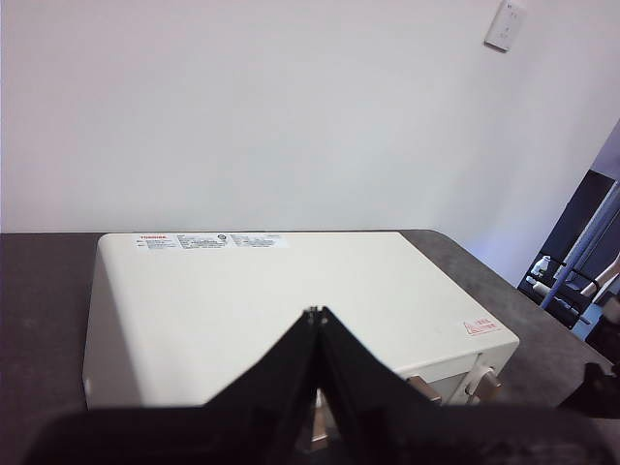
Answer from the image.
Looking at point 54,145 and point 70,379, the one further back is point 54,145.
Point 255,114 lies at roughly 70.8 centimetres from the camera.
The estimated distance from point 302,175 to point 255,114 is 15.5 centimetres.
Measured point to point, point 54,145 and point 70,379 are 31.6 centimetres apart.
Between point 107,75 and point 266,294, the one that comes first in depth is point 266,294.
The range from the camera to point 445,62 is 83.5 centimetres.
